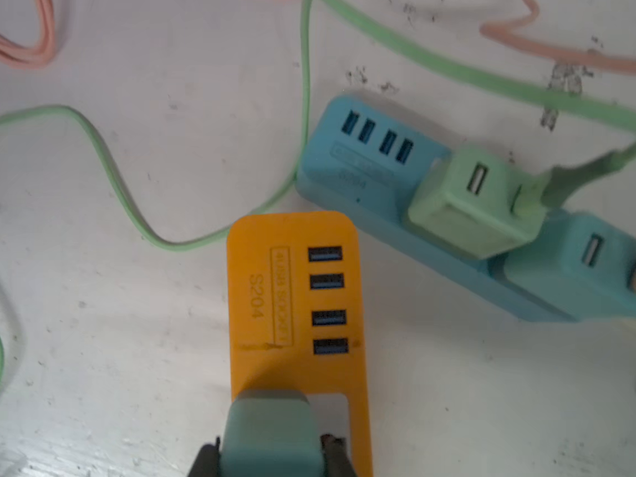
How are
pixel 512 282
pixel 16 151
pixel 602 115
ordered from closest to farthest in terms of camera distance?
pixel 512 282
pixel 16 151
pixel 602 115

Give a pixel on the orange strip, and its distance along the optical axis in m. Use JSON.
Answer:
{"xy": [260, 314], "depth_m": 0.133}

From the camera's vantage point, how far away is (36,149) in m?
0.207

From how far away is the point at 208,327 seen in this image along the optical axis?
20.4cm

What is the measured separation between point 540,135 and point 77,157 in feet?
0.920

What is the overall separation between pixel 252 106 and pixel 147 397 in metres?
0.170

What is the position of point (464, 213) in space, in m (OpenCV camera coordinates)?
(0.055, -0.009, 0.153)

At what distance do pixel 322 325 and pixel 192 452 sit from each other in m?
0.120

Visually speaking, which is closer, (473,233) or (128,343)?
(473,233)

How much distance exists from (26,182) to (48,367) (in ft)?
0.336

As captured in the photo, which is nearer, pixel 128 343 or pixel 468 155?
pixel 468 155

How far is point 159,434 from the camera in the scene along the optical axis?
0.192 metres

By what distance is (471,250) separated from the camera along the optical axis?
17.8cm

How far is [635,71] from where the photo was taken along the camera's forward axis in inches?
10.28

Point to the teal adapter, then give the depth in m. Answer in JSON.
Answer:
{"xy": [271, 476], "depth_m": 0.078}

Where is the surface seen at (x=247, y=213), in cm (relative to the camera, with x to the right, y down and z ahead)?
(-4.3, -1.4, 21.7)

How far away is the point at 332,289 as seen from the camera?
0.138 m

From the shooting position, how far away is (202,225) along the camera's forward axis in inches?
8.39

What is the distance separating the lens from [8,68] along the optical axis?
0.213 meters
